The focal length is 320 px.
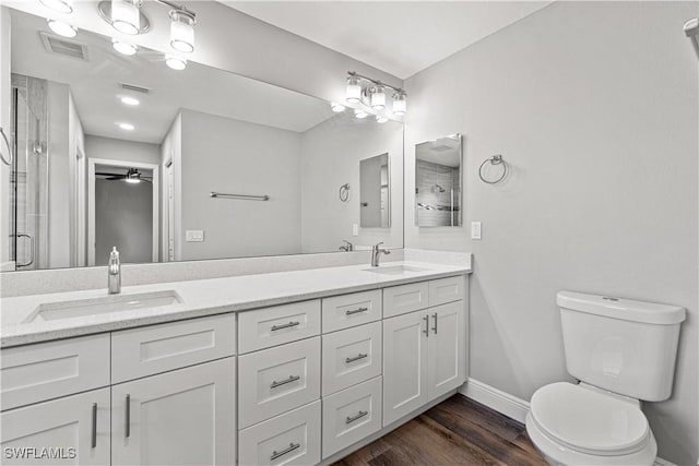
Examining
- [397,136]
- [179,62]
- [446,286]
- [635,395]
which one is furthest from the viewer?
[397,136]

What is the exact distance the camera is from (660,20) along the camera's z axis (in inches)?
56.5

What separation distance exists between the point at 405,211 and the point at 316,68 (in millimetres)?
1253

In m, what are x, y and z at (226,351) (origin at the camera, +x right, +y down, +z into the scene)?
(-0.46, 0.44, 1.21)

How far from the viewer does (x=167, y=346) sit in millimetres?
1097

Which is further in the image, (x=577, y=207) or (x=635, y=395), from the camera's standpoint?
(x=577, y=207)

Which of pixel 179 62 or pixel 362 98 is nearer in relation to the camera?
pixel 179 62

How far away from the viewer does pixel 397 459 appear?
162 cm

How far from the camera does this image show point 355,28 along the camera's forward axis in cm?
203

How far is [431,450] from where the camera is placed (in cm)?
169

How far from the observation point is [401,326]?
178cm

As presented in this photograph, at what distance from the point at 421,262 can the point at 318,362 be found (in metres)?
1.32

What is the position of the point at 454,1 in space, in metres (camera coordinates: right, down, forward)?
(0.58, -1.28, 1.79)

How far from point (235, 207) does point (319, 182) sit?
63cm

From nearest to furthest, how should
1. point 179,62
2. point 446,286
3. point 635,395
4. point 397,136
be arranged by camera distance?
point 635,395 < point 179,62 < point 446,286 < point 397,136

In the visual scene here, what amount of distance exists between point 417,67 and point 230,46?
1.38 meters

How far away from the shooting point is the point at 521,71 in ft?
6.36

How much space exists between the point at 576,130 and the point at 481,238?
31.3 inches

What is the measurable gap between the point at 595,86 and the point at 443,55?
1.04 meters

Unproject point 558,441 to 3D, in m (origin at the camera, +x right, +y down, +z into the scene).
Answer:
(0.73, 0.73, 1.13)

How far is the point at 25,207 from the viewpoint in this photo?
1.34 meters

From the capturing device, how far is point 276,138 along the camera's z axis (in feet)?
6.73

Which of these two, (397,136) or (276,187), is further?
(397,136)
